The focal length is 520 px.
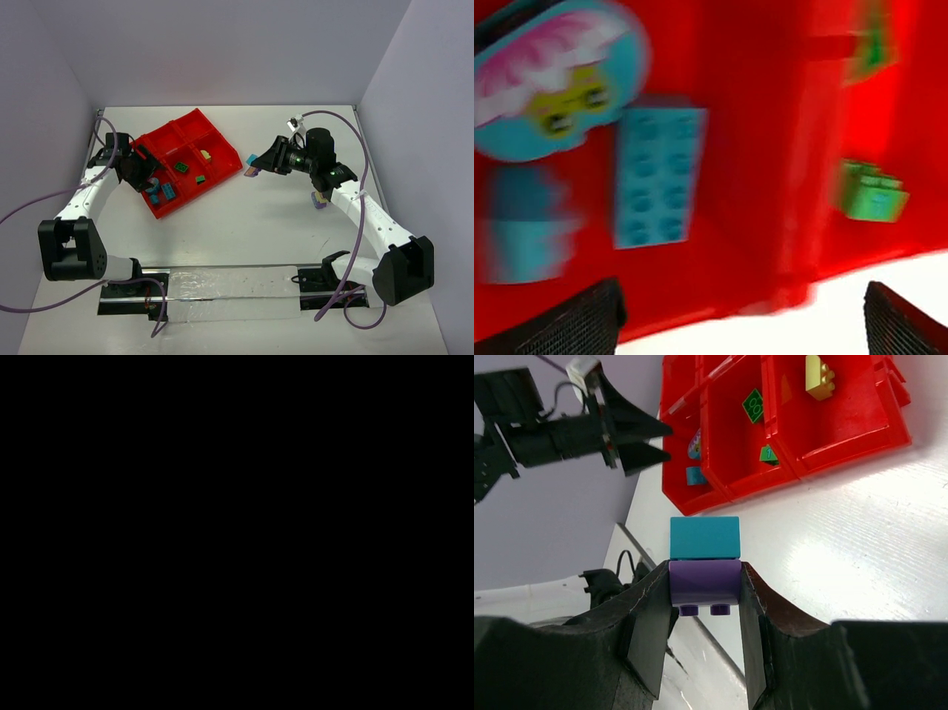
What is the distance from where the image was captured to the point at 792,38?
0.534ft

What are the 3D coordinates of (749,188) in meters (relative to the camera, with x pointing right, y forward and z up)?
(0.015, 0.201, -0.005)

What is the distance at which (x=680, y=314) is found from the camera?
0.24m

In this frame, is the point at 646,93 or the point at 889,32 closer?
the point at 646,93

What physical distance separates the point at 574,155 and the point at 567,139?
3.5 centimetres

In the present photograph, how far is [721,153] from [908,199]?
124 millimetres

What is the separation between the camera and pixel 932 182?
26.3cm

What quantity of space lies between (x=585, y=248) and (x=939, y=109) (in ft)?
0.60

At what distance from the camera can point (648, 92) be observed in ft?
0.75

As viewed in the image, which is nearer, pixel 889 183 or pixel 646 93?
pixel 646 93

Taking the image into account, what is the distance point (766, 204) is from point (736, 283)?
4.8cm

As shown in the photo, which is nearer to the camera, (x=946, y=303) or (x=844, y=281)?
(x=844, y=281)

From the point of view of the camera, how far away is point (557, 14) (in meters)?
0.17

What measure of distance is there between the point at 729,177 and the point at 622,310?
77 millimetres

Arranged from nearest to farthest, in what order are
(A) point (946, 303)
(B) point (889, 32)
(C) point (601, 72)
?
(C) point (601, 72) → (B) point (889, 32) → (A) point (946, 303)

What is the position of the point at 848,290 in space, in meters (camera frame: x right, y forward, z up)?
(0.099, 0.364, -0.081)

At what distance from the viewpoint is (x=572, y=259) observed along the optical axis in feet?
0.78

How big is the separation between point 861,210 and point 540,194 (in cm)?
16.0

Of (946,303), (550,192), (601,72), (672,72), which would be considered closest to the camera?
(601,72)

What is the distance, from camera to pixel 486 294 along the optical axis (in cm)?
20.6

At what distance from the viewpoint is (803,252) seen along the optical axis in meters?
0.20

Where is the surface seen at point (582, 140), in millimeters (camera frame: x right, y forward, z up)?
(-52, 222, 15)

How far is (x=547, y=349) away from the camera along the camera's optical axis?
4.02 inches
